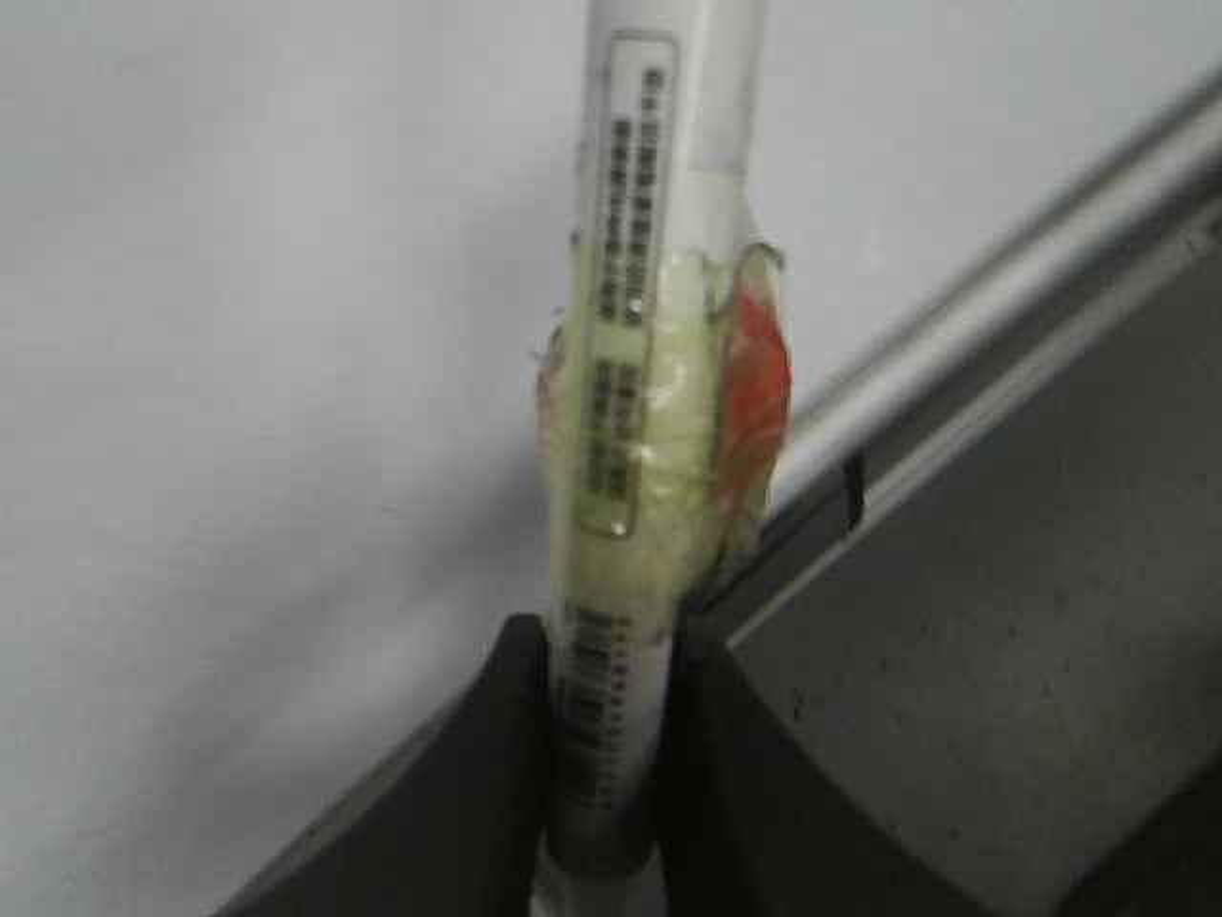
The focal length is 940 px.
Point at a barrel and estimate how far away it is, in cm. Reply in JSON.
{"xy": [640, 383], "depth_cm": 8.4}
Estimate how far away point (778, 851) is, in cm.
6.9
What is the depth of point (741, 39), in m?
0.076
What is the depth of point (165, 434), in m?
0.153
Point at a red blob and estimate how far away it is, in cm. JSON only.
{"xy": [758, 383], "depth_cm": 9.6}
